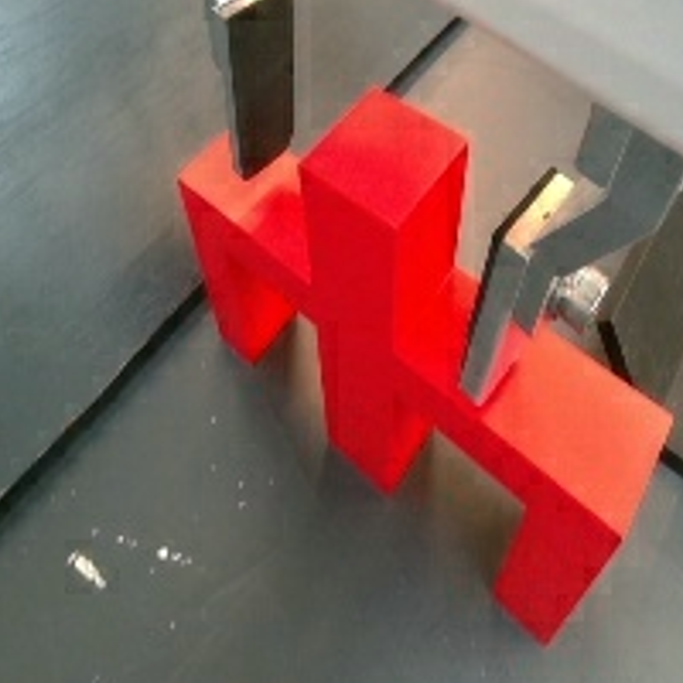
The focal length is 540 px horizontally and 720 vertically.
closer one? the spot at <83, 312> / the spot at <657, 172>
spot at <657, 172>
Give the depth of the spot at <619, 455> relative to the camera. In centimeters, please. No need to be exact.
13
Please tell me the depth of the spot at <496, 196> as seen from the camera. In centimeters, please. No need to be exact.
27
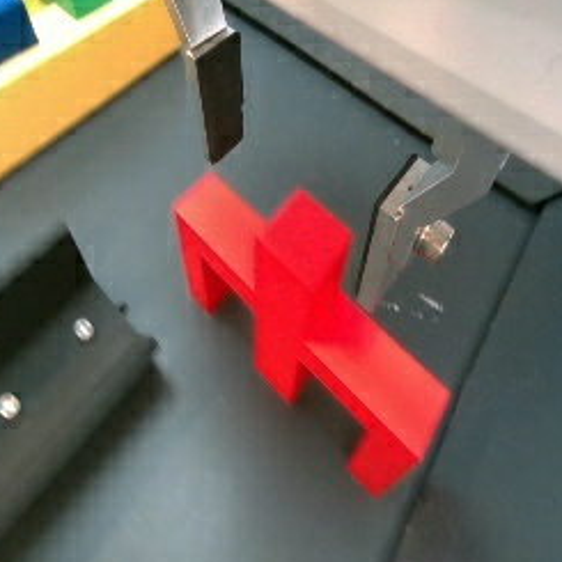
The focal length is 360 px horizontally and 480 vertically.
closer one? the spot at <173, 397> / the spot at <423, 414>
spot at <423, 414>
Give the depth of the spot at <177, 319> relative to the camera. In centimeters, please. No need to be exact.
25
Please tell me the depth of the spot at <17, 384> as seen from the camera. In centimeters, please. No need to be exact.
21
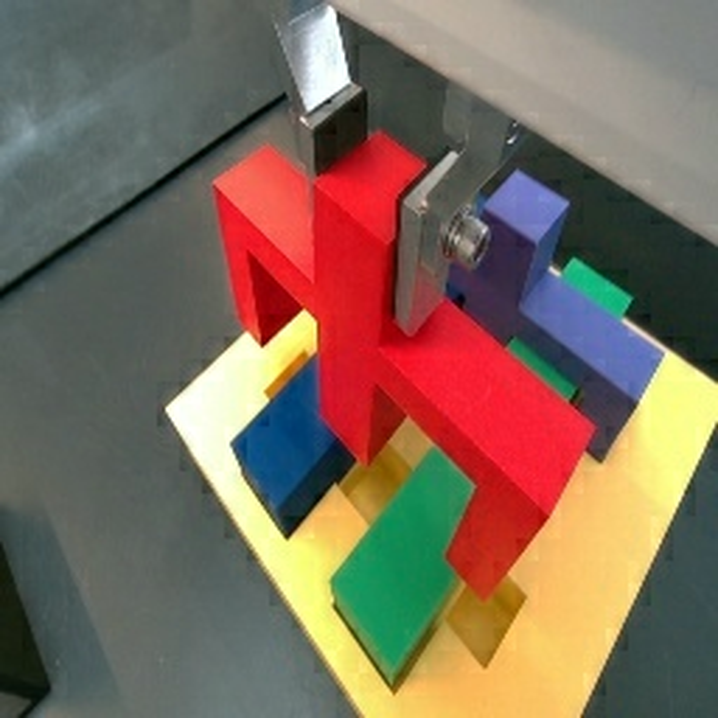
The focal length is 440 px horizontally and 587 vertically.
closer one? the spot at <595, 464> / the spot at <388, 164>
spot at <388, 164>
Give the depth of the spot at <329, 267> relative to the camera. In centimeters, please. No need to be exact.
14
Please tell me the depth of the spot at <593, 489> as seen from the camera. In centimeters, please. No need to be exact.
22
